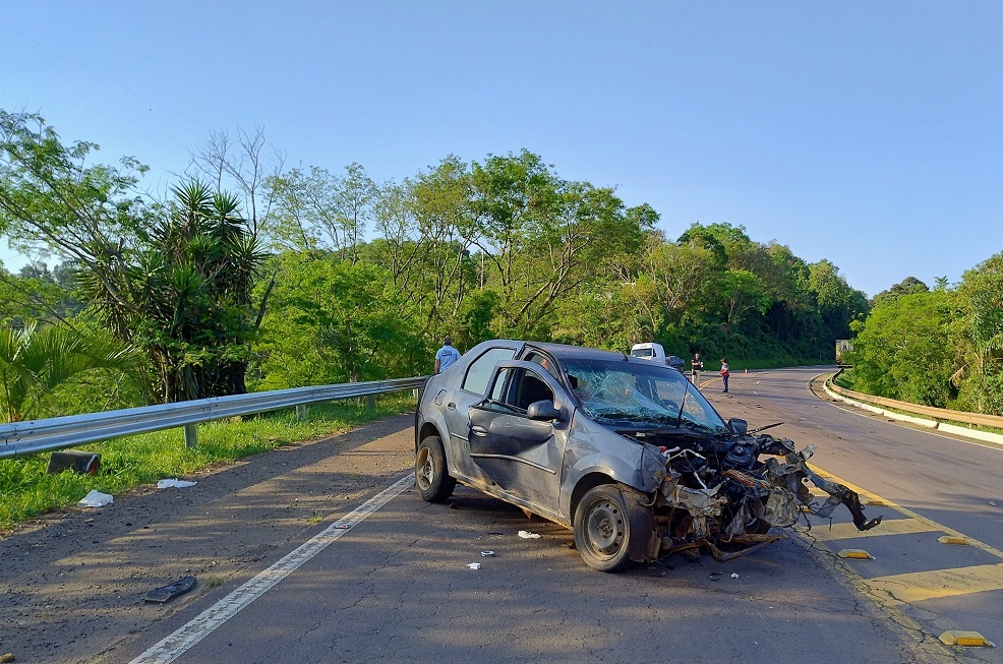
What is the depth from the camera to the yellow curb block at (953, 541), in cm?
678.1
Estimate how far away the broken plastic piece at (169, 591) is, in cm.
479.3
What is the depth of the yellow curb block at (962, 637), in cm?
432.8
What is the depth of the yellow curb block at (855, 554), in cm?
621.9
